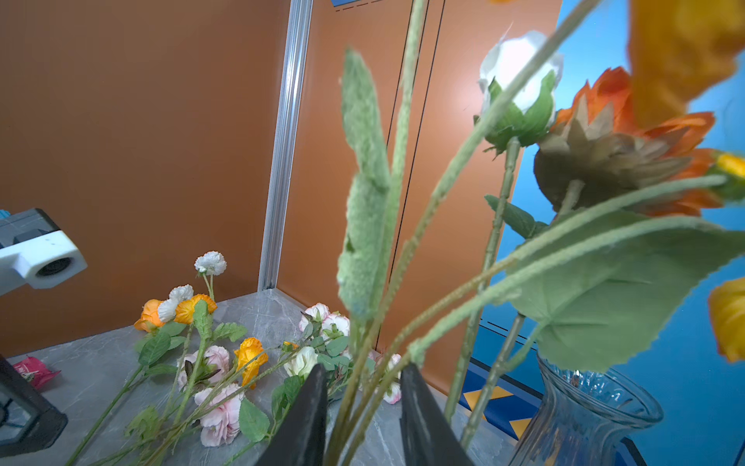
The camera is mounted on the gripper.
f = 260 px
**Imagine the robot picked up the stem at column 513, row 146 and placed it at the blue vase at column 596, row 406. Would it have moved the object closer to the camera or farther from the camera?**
farther

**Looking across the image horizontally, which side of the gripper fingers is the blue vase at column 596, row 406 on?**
right

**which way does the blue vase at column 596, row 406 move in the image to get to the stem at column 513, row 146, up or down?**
up

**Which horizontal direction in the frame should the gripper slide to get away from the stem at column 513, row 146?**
left

